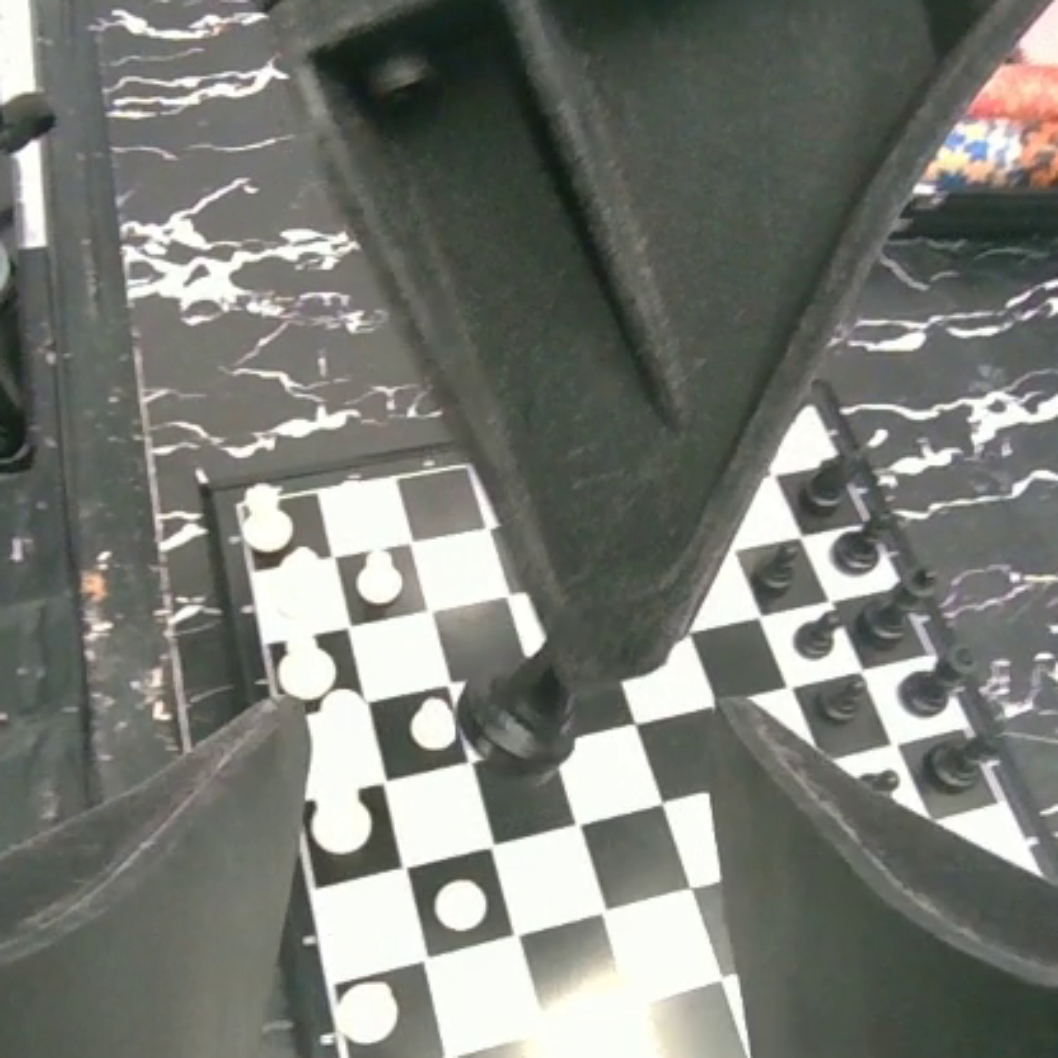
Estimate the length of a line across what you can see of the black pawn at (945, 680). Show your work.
Physical size ~ 3.3 cm
Edges: (904, 707), (976, 662)
Size in the image = sqrt((976 - 904)**2 + (707 - 662)**2) = 85 px
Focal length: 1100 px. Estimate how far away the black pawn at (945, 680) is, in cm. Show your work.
Distance = focal length * physical size / size in the image = 1100 * 3.3 / 85 = 42.7 cm
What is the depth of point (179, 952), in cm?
9.0
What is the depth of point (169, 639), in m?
0.435
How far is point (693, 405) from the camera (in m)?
0.116
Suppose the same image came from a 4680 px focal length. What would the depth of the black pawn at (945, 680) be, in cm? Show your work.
Distance = focal length * physical size / size in the image = 4680 * 3.3 / 85 = 181.7 cm
